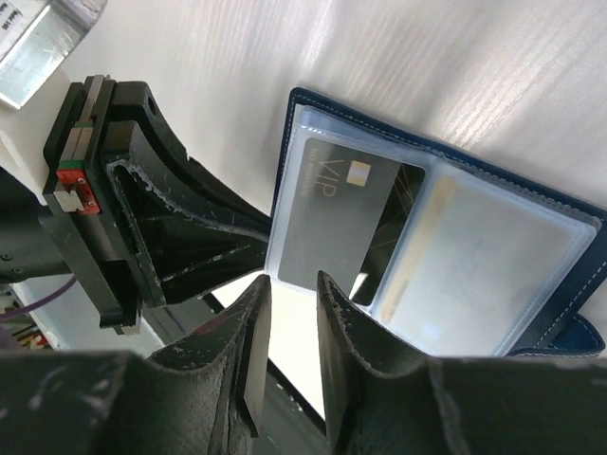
Q: Estimate depth: the spot at (238, 427).
A: 7.6 centimeters.
Q: Can you tell if the spot at (150, 132) is more than 10 centimeters away from the camera?
A: Yes.
Q: How much further from the camera does the spot at (260, 150) appear to be than the spot at (566, 84)?
A: 10.1 centimeters.
Q: What depth would a depth sensor at the camera report for the spot at (257, 305)?
A: 10.8 centimeters.
Q: How far is the spot at (597, 260) from me, looking through this camera?
A: 13.4 centimeters.
